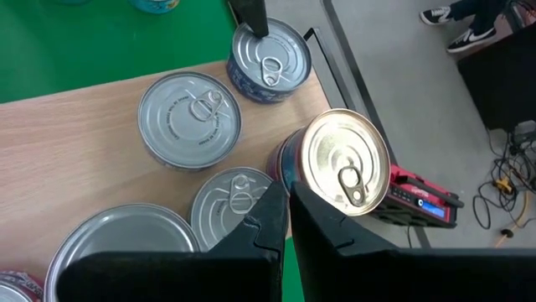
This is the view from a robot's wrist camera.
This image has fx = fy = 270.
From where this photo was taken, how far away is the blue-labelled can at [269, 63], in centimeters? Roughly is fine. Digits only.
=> 27
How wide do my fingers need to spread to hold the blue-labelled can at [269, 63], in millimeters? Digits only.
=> 84
